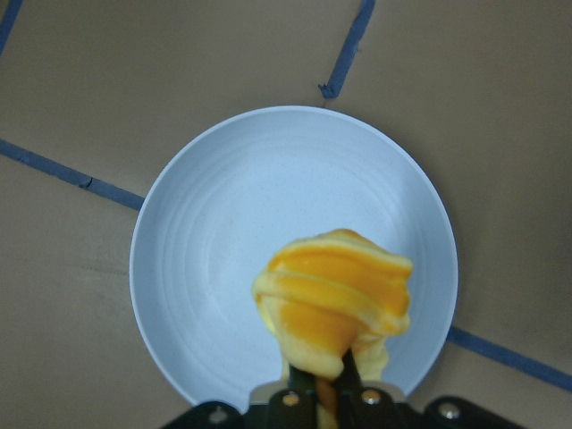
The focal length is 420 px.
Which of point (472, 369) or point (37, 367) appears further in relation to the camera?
point (37, 367)

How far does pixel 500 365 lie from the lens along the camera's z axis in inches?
10.28

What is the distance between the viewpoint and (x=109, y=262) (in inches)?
11.31

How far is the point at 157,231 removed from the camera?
266 millimetres

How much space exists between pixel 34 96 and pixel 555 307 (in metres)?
0.380

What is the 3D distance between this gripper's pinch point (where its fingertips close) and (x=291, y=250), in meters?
0.046

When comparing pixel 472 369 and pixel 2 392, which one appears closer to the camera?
pixel 472 369

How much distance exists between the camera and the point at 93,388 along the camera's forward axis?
0.284 metres

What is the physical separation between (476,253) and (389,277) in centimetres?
14.4

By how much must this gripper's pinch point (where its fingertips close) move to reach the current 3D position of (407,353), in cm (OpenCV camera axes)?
(6.0, 2.6, 8.9)

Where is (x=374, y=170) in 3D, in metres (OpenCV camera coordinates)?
(0.055, -0.028, 0.263)

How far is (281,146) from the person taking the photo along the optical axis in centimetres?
27.0

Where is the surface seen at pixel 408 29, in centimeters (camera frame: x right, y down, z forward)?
(8.0, -12.3, 27.6)

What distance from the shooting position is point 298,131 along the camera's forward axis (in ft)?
0.865

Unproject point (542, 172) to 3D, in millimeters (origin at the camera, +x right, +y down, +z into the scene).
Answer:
(162, -27, 264)

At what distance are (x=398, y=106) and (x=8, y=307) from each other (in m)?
0.303

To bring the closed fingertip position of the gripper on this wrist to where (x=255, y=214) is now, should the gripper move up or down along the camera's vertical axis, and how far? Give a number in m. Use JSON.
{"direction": "up", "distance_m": 0.057}

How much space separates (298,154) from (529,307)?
175 millimetres

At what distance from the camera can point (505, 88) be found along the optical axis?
10.57 inches

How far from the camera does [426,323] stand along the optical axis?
0.248 meters

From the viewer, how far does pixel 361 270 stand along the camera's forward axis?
0.149 meters

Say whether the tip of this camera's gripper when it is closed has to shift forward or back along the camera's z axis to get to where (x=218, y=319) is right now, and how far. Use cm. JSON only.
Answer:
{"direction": "forward", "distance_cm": 11.1}

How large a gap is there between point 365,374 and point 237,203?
0.154 meters

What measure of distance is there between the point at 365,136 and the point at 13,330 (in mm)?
275
